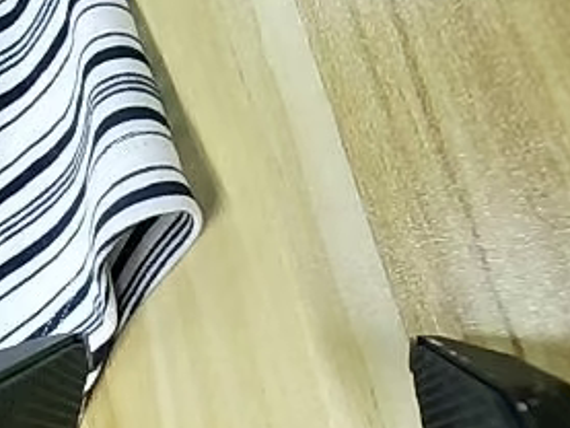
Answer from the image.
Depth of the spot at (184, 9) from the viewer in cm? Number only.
15.1

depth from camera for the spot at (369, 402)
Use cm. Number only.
10.7

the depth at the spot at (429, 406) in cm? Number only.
9.3

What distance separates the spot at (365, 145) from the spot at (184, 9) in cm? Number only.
6.2

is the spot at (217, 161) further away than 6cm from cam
yes

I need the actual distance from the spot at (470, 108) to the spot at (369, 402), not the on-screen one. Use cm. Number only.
5.1

